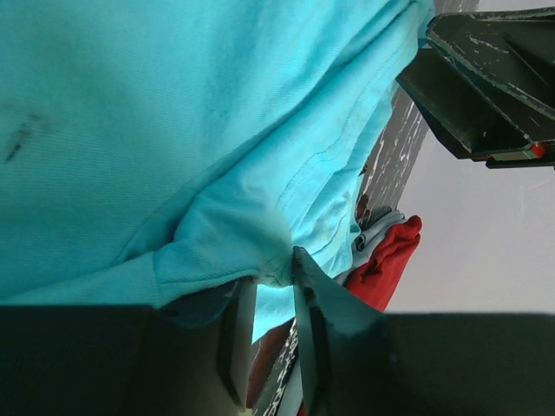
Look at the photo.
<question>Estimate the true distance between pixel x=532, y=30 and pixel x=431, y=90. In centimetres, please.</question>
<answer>About 5.4 centimetres, straight-line.</answer>
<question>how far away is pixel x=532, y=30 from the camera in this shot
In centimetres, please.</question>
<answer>Approximately 15.6 centimetres.</answer>
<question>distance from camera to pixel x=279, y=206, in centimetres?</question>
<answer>Around 14.5 centimetres.</answer>
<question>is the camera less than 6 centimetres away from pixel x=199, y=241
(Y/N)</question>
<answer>N</answer>
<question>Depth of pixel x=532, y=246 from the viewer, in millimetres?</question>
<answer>It's roughly 467 millimetres from the lens.</answer>
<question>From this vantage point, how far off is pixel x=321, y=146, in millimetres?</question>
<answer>It's roughly 155 millimetres from the lens.</answer>
